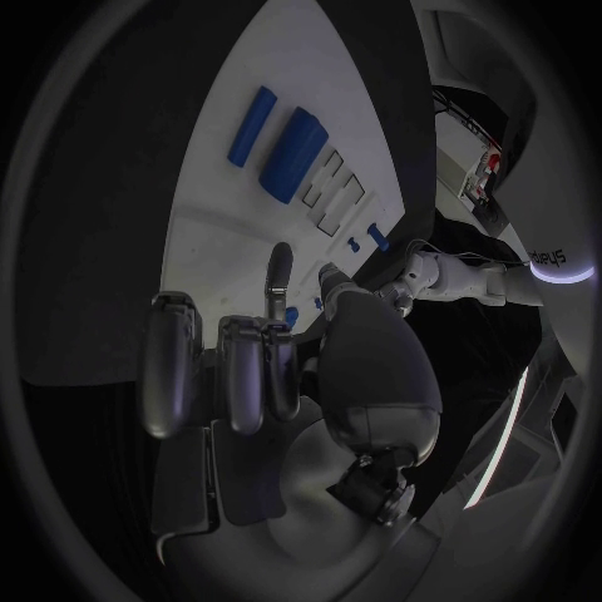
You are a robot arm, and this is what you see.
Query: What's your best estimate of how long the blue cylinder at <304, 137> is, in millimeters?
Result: 61 millimeters
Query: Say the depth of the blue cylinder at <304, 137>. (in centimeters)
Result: 10.4 centimeters
